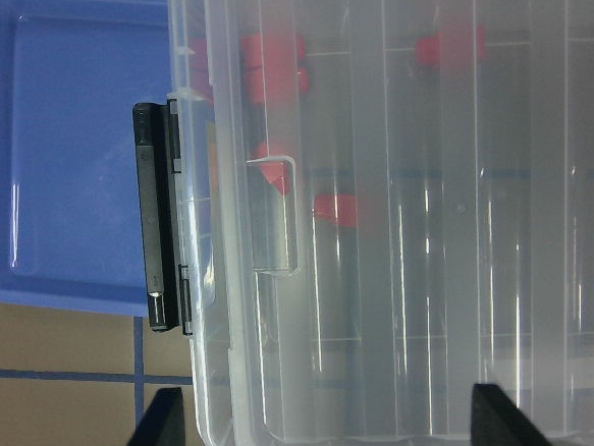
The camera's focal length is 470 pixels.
Question: How far off is the handle near (158, 214) from whoever took this picture? Answer "not visible" if you can't see it.
Answer: Maybe 35.2 cm.

